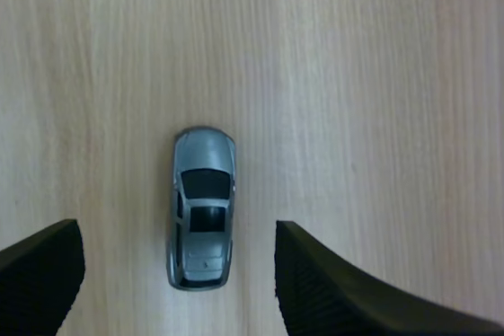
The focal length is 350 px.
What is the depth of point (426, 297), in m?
0.176
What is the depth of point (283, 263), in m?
0.105
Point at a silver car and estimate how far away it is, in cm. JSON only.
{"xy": [202, 208], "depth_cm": 13.4}
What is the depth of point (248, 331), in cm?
16.0
